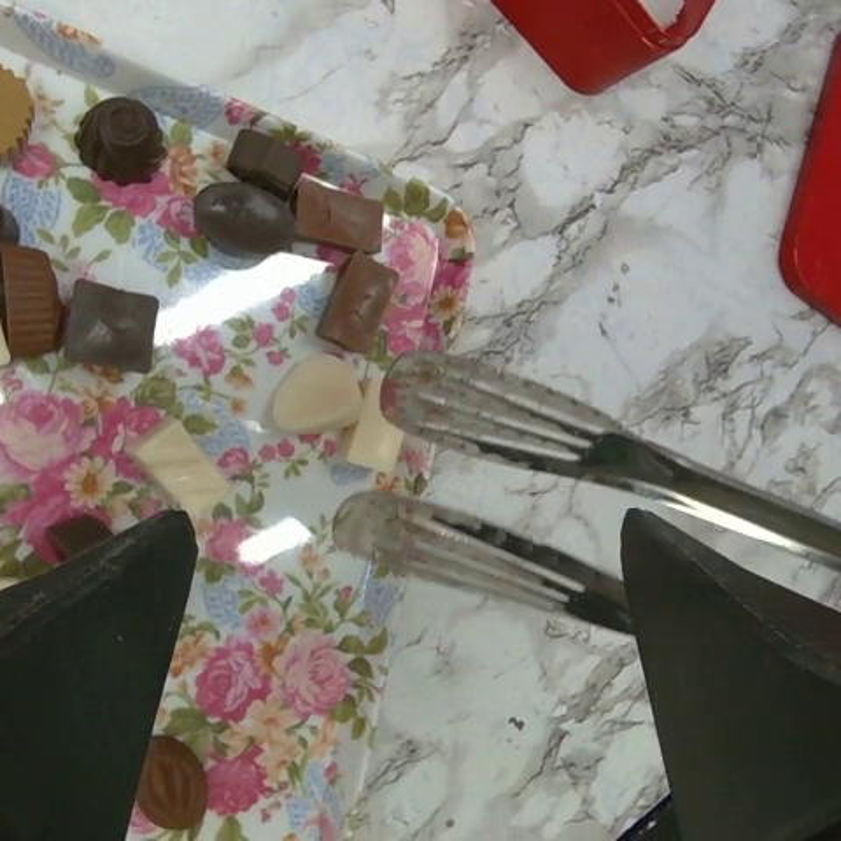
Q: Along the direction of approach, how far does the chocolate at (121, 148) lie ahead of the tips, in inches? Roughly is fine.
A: 6
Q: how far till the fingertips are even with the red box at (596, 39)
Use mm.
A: 266
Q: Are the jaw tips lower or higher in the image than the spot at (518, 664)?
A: higher
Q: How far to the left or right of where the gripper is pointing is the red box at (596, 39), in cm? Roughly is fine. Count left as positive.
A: -8
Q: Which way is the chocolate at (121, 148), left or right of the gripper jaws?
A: left
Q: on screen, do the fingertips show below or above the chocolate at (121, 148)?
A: below
